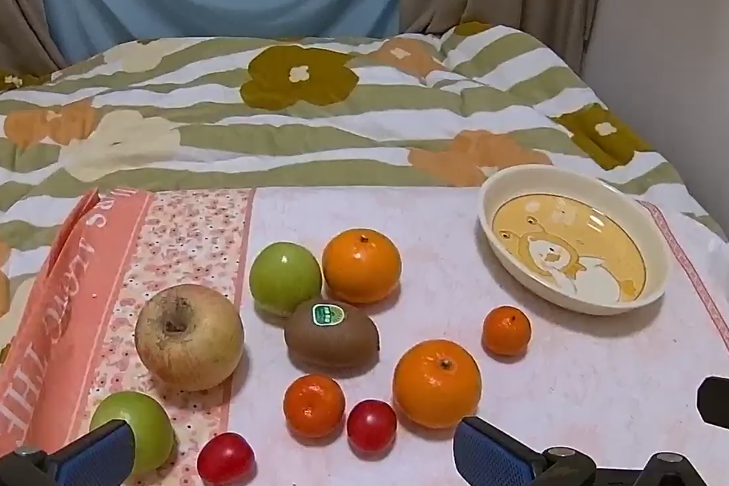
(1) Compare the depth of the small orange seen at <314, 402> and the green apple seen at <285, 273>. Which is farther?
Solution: The green apple is the farther one.
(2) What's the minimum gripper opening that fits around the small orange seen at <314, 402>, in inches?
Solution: Something like 1.5 in.
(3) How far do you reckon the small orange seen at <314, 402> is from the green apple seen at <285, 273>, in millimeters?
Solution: 102 mm or so.
